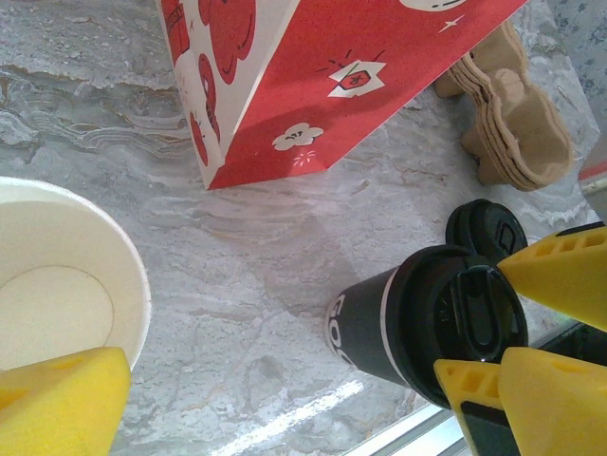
Pixel [68, 275] is at a depth of 209 mm.
The loose black lid at pixel [486, 228] is at a depth of 345 mm.
Pixel [466, 340] is at a depth of 185 mm.
Pixel [287, 410] is at a depth of 265 mm.
Pixel [579, 323] is at a depth of 427 mm.
Pixel [46, 27] is at a depth of 257 mm.
